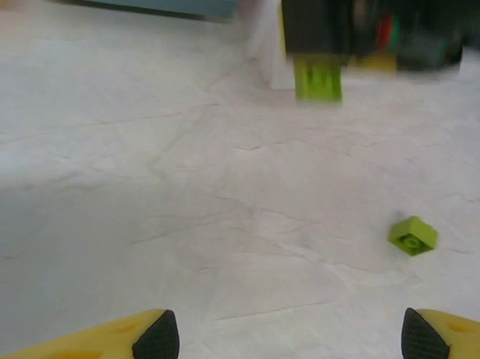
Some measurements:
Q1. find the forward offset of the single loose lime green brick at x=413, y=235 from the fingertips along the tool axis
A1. Approx. 209 millimeters

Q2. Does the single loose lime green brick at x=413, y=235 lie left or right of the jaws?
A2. Right

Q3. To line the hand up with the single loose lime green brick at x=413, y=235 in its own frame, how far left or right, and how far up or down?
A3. 115 millimeters right, 105 millimeters down

